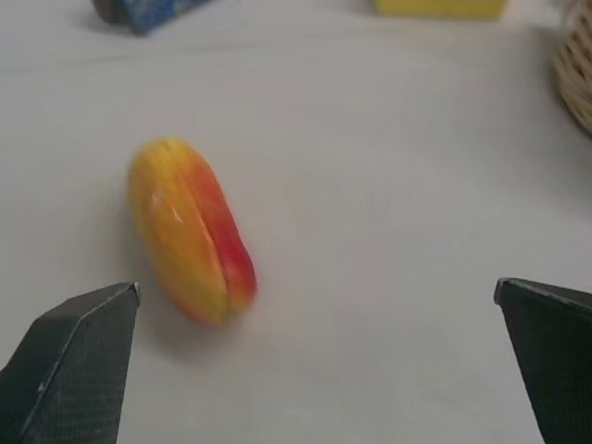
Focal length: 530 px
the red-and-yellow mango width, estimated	4 cm
